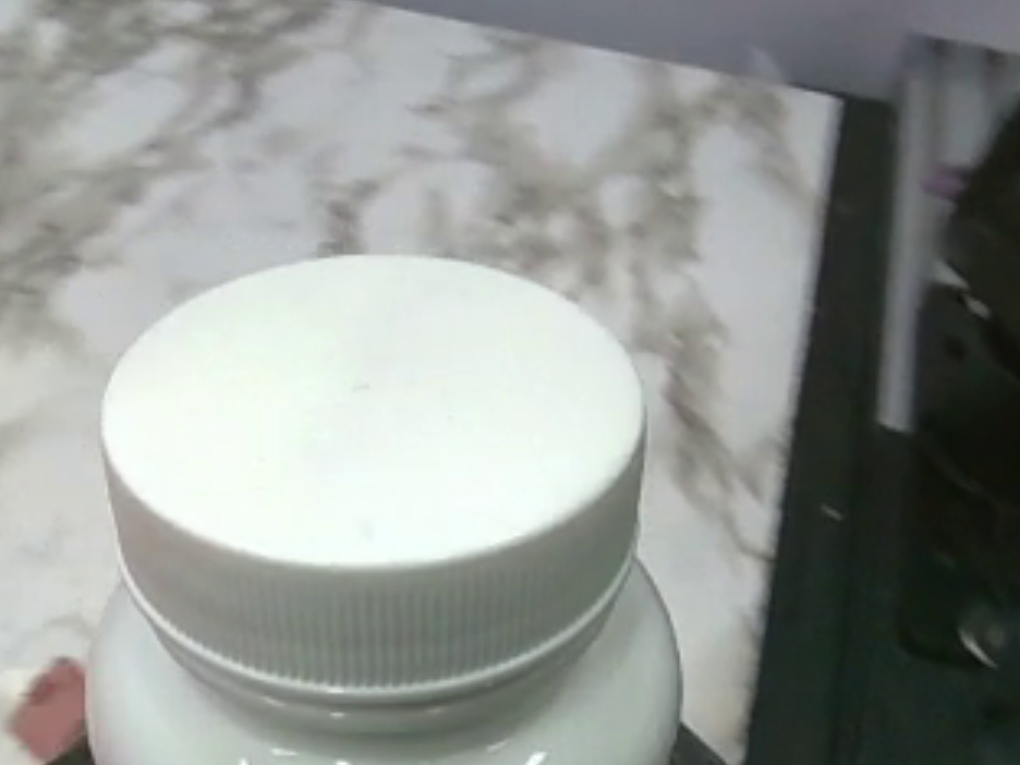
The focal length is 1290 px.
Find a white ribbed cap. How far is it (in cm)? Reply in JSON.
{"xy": [377, 456], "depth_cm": 8.4}
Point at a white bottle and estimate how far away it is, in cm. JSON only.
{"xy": [387, 678], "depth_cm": 8.2}
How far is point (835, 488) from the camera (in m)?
0.491
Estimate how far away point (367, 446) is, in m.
0.085
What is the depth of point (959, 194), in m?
0.424
